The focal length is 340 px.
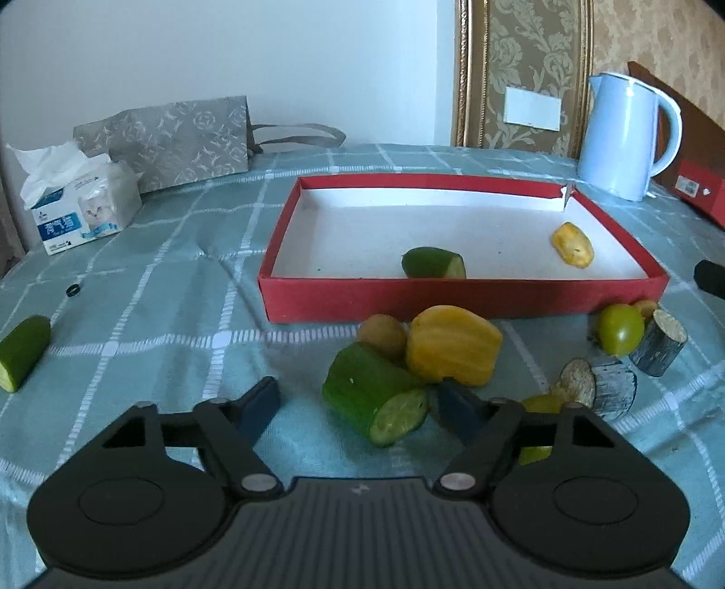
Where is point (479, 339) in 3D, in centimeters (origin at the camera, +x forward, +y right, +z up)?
(16.0, 5.9, -1.8)

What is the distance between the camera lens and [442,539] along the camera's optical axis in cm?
4.5

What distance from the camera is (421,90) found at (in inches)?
26.70

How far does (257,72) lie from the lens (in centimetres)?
59.7

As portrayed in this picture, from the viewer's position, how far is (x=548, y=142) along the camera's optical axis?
2.302 ft

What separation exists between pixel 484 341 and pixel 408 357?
39 millimetres

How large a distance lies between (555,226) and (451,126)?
18.03 inches

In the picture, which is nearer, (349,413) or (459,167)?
(349,413)

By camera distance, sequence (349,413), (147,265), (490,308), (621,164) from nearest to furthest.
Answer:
(349,413), (490,308), (147,265), (621,164)

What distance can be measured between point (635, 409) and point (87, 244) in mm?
539

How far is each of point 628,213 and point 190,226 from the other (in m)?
0.617

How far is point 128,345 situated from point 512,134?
83.7 centimetres

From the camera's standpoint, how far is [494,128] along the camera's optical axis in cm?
67.0

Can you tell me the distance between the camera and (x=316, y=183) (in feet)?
1.100

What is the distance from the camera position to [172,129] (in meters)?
0.388

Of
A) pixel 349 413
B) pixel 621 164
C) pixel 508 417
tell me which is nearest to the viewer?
pixel 508 417

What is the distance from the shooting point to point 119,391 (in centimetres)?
16.0

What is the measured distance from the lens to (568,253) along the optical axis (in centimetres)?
25.8

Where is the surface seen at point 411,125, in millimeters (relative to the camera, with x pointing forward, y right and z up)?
(730, 124, 423)

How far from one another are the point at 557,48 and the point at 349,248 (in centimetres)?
80.4

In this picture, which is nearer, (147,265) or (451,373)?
(451,373)

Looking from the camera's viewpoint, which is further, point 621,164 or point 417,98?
point 417,98

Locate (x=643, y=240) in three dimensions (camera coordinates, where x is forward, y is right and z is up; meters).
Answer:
(0.324, 0.373, 0.081)
